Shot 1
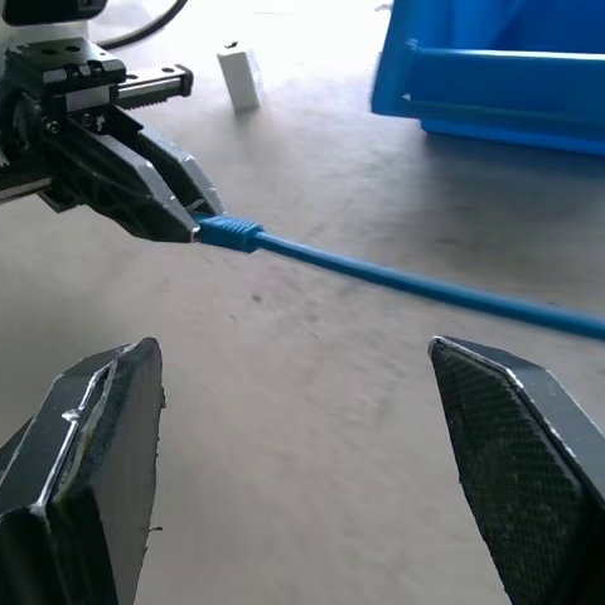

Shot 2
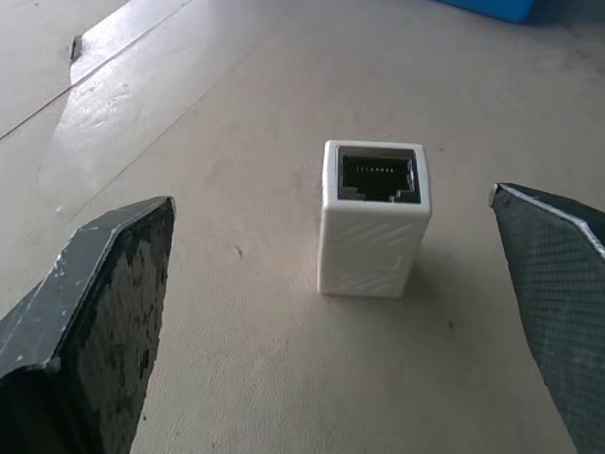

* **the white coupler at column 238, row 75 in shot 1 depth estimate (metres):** 0.30
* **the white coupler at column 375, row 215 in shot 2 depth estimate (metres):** 0.10
